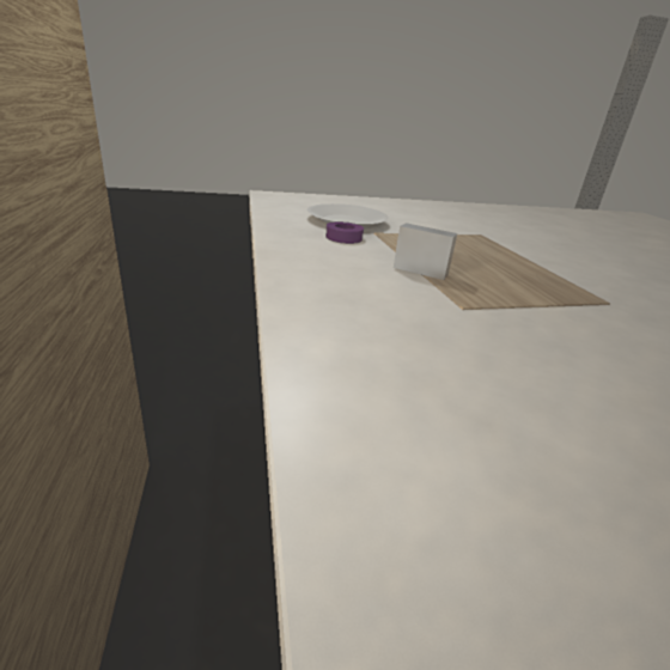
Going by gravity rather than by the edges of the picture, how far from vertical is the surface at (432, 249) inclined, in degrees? 0°.
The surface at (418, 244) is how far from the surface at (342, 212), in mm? 311 millimeters.
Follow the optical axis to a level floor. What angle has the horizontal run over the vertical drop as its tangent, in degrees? 62°.
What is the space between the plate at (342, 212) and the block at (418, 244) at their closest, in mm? 152 millimeters.
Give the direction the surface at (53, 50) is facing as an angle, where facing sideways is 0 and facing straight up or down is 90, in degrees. 0°.
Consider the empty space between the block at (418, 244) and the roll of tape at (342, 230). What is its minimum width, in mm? 101 millimeters.
